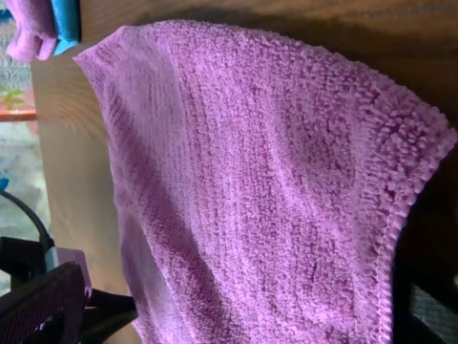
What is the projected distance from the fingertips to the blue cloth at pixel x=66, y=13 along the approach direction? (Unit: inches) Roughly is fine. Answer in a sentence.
Measured along the approach axis, the fingertips are short of the blue cloth at pixel x=66, y=13 by 12 in.
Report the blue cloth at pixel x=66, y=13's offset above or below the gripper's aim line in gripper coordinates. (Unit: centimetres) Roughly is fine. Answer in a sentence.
The TCP, moving up or down in the end effector's frame to center on the blue cloth at pixel x=66, y=13, needs to go 9 cm up.
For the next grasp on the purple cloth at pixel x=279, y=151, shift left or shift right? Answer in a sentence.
Measured against the claw, the purple cloth at pixel x=279, y=151 lies right.
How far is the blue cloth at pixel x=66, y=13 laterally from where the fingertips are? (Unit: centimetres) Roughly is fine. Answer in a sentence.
Seen from the wrist camera, the blue cloth at pixel x=66, y=13 is offset from the fingertips by 18 cm to the left.
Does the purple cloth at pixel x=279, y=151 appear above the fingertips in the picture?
Yes.
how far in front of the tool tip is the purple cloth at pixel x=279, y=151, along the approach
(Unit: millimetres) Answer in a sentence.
Projected onto the approach axis, the distance from the fingertips to the purple cloth at pixel x=279, y=151 comes to 39 mm.
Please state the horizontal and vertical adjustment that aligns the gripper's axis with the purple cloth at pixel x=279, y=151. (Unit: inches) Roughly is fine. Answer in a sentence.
The alignment correction needed for the purple cloth at pixel x=279, y=151 in the tool frame is 1 in to the right and 1 in up.
